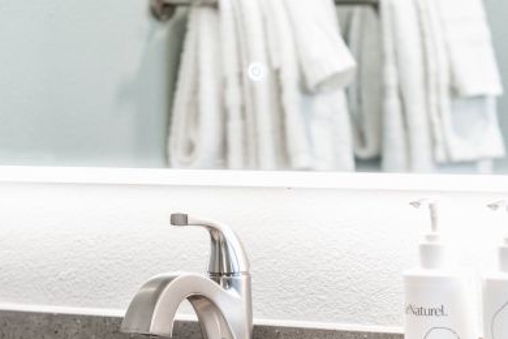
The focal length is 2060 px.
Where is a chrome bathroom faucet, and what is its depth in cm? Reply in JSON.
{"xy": [218, 337], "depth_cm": 167.6}
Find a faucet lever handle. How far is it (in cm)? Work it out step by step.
Location: (220, 245)
Endpoints: (172, 213), (248, 271)
Size in pixels = √((248 − 172)² + (271 − 213)²) = 96 px
Physical size ≈ 7.8 cm
Distance from the camera = focal length × physical size / size in pixels = 2060 × 7.8 / 96 = 167.4 cm
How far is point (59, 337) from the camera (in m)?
1.842
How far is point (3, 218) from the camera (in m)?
1.877
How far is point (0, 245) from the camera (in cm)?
188.2
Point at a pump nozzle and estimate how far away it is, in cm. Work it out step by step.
Location: (431, 239)
Endpoints: (427, 197), (435, 267)
Size in pixels = √((435 − 427)² + (267 − 197)²) = 70 px
Physical size ≈ 5.4 cm
Distance from the camera = focal length × physical size / size in pixels = 2060 × 5.4 / 70 = 158.9 cm
